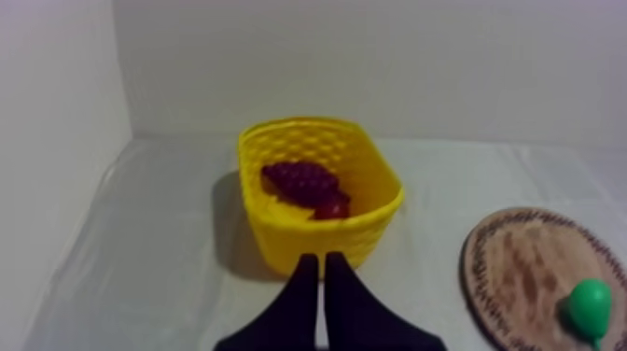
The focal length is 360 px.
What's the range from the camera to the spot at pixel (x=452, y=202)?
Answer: That's 59.1 centimeters.
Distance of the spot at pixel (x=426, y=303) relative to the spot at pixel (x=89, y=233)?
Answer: Close to 51.7 centimeters.
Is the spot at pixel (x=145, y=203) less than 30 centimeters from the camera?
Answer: Nope
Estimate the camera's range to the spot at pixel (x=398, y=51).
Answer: Around 64.8 centimeters.
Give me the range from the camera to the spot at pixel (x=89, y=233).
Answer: It's about 49.7 centimeters away.
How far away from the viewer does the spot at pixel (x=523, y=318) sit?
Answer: 40.1 centimeters or so.
